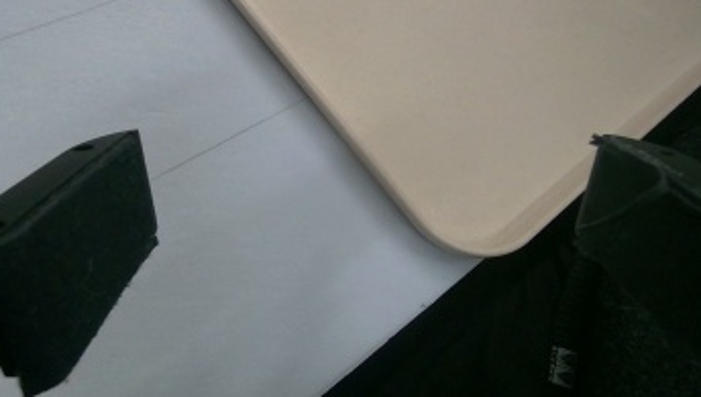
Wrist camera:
1. Is the point at (x=378, y=302) more than 20 in from where the picture was taken?
No.
2. distance from camera to the point at (x=278, y=369)?
6.3 in.
3. Which has more distance from the camera: the point at (x=508, y=53) or the point at (x=524, y=222)?
The point at (x=508, y=53).
4. Can you tell how far the point at (x=659, y=167) is from the camera?
2.9 in.
5. How much distance separates the camera from the point at (x=516, y=194)?
8.2 in.
